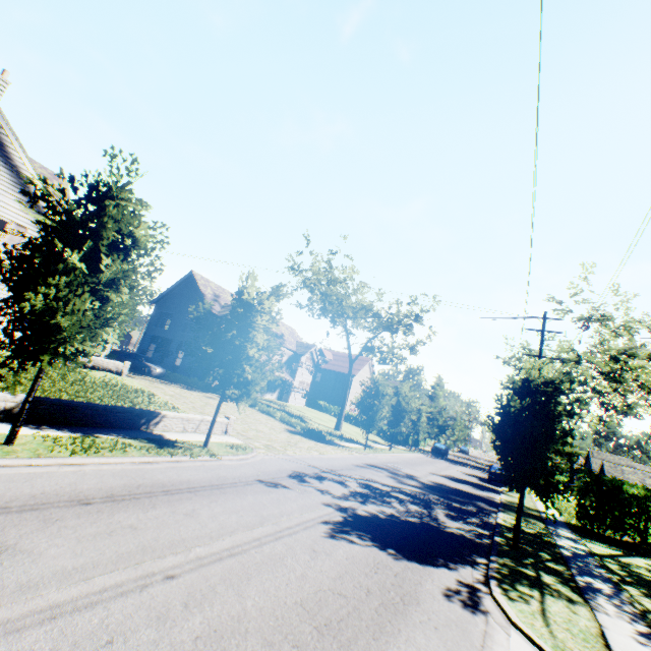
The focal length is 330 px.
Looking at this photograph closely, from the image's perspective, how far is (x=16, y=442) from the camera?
7891mm

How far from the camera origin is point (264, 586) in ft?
16.8

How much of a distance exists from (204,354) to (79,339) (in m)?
4.41

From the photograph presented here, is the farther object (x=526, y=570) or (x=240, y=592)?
(x=526, y=570)

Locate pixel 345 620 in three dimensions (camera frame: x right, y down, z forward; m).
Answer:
(0.29, 4.39, 4.83)

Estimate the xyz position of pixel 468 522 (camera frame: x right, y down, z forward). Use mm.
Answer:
(5667, 7804, 12906)

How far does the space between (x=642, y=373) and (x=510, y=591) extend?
77.9 feet

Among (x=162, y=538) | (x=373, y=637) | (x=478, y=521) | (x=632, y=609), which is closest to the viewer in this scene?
(x=373, y=637)

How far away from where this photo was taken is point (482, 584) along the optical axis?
24.6 ft

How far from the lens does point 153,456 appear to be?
9.79 metres

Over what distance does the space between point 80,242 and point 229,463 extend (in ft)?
27.5

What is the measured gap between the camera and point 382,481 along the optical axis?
16.2m

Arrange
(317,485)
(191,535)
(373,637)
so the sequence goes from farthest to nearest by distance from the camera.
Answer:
(317,485) → (191,535) → (373,637)

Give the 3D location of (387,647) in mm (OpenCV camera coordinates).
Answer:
(854, 4470, 4520)

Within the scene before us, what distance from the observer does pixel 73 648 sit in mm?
3275

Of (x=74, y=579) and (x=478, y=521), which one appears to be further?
(x=478, y=521)

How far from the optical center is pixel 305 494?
10.5 metres

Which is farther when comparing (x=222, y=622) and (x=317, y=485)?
(x=317, y=485)

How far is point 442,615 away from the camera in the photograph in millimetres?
5691

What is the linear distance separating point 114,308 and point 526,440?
1363 centimetres

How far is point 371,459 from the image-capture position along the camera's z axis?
908 inches

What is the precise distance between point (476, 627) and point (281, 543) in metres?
3.75

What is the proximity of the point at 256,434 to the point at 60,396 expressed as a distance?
9.68 meters
